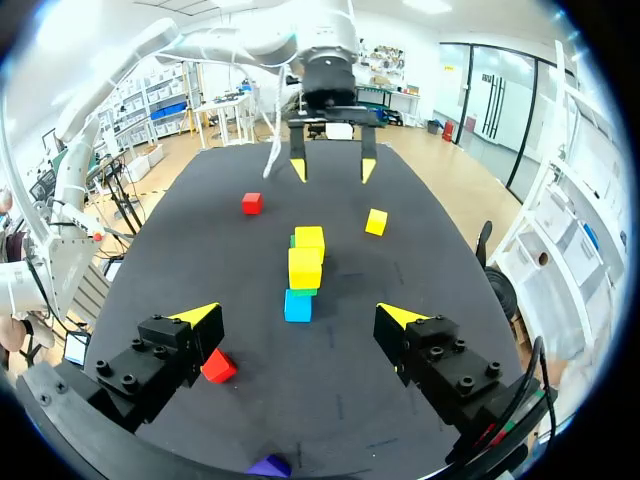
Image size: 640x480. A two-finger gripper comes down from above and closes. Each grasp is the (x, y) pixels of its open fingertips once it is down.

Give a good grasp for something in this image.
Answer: [[241, 206], [266, 207]]

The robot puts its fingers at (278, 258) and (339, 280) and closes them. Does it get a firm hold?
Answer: Yes

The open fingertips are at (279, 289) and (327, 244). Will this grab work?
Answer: Yes

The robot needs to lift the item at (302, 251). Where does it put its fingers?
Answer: [[281, 265], [331, 267]]

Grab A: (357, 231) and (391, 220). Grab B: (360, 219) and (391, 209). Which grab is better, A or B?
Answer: A

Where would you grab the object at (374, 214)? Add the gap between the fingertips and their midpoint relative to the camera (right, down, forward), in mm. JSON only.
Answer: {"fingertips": [[361, 221], [389, 229]], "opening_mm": 51, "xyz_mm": [120, -12, 355]}

